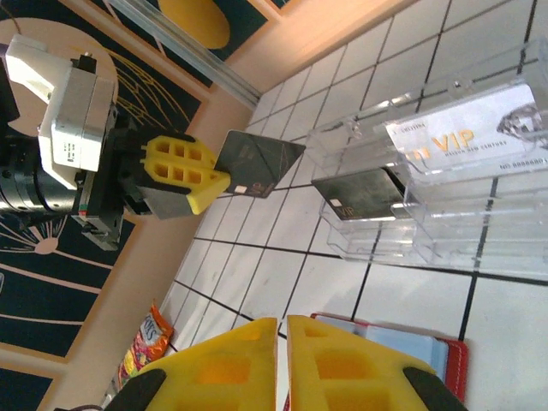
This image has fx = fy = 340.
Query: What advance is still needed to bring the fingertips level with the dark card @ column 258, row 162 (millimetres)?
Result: About 169 millimetres.
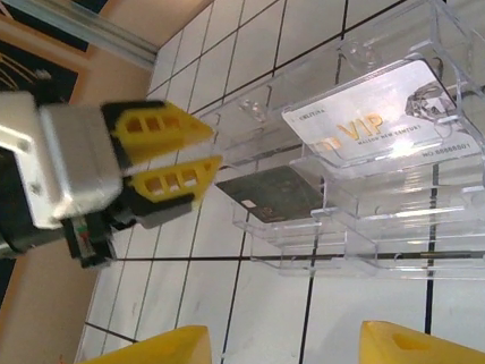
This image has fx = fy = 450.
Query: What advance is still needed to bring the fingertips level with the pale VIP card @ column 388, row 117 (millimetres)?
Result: About 138 millimetres.
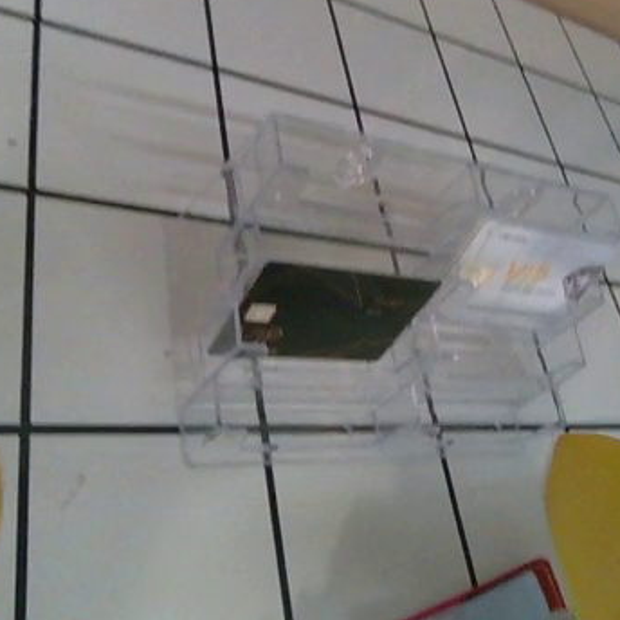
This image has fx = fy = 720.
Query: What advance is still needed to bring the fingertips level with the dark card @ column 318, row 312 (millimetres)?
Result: About 163 millimetres.
